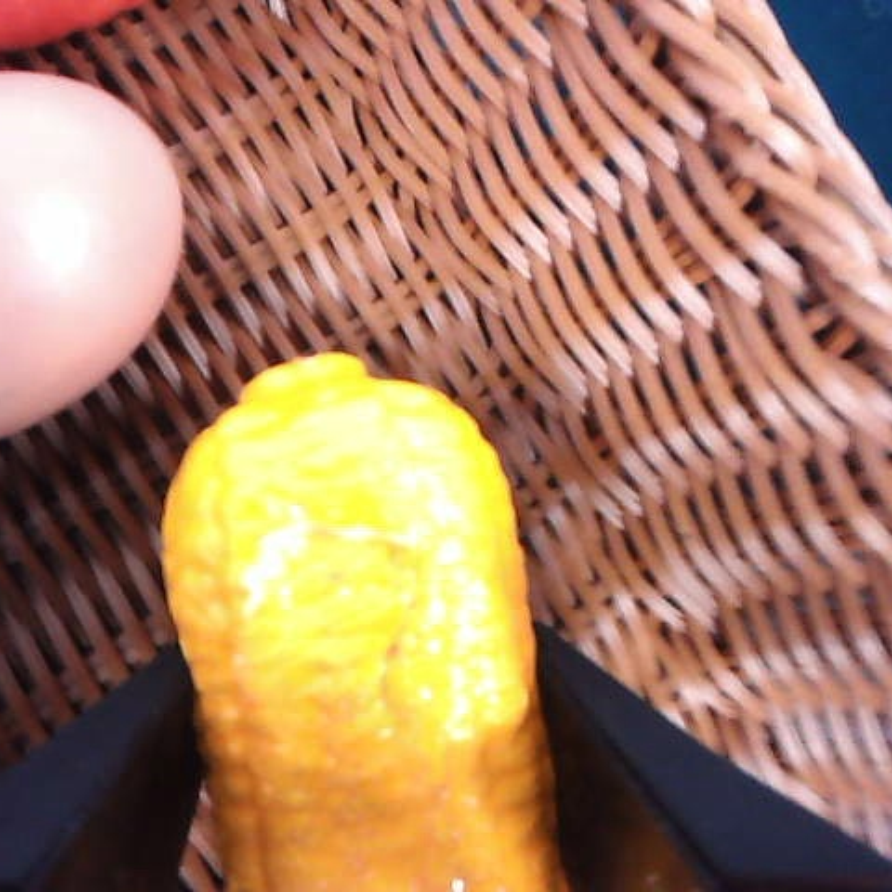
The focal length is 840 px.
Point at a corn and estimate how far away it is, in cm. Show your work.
Location: (346, 571)
Endpoints: (185, 656), (526, 610)
Span in the image = √((526 − 185)² + (656 − 610)²) = 344 px
True span ≈ 3.9 cm
Depth = focal length × true span ÷ span in the image = 840 × 3.9 ÷ 344 = 9.5 cm
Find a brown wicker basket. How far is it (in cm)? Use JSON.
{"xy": [599, 218], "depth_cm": 12.8}
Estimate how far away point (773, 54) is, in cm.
10.8
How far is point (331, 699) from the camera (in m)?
0.09
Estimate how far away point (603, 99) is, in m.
0.12
